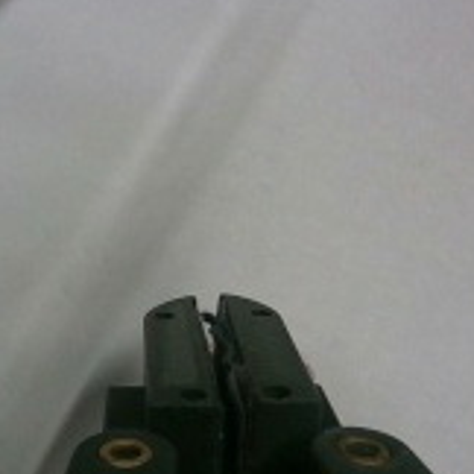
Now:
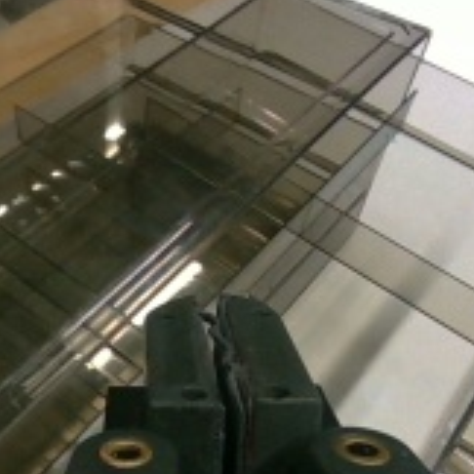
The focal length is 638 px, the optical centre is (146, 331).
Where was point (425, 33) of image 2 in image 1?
out of view
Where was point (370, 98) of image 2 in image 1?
out of view
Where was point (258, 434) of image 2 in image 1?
on the gripper
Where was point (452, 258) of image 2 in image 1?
out of view
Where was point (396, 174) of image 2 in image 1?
out of view
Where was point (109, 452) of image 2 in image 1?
on the gripper
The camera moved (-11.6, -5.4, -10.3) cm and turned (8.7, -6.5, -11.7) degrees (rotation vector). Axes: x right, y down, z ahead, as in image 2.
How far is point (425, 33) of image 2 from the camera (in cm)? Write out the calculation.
Match in image 1: out of view, so can't triangulate
Depth by eye ≈ 21.3 cm
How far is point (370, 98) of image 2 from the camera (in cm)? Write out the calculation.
Match in image 1: out of view, so can't triangulate
Depth by eye ≈ 20.5 cm
